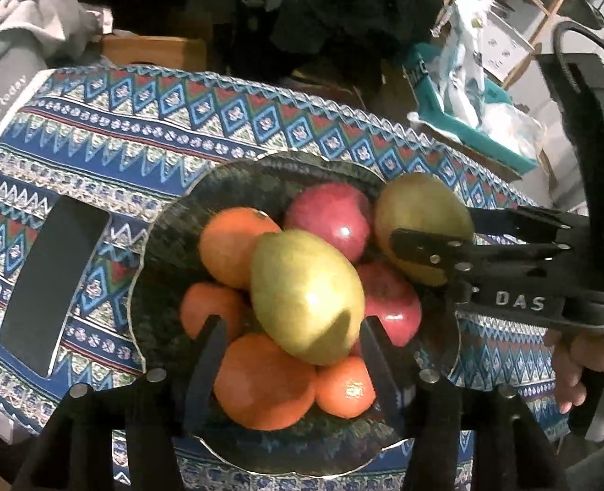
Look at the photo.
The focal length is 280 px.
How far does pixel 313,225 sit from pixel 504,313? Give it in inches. 5.2
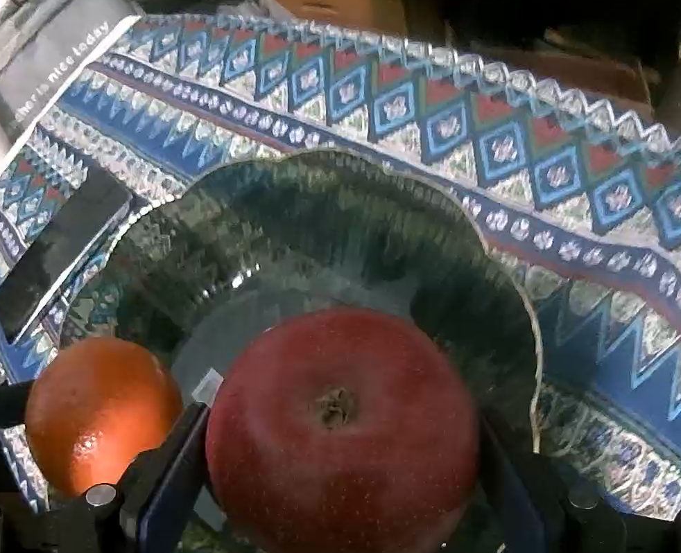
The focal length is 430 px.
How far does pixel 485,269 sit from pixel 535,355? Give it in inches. 1.5
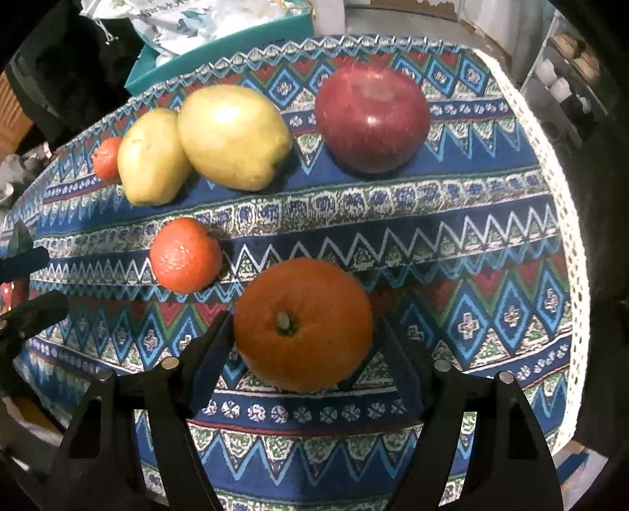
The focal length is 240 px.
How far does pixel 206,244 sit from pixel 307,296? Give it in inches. 2.8
